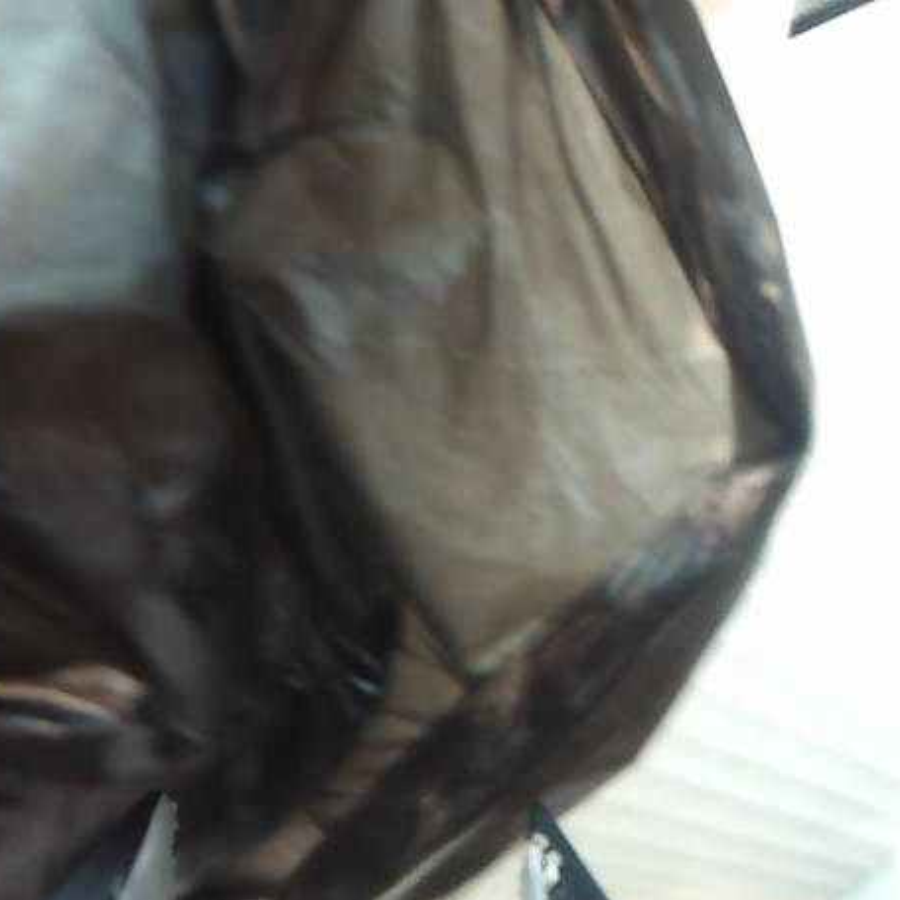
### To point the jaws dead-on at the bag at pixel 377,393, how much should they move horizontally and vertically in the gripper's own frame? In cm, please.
0.3 centimeters to the right; 4.0 centimeters up.

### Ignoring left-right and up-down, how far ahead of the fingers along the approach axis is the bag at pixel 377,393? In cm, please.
2.0 centimeters.

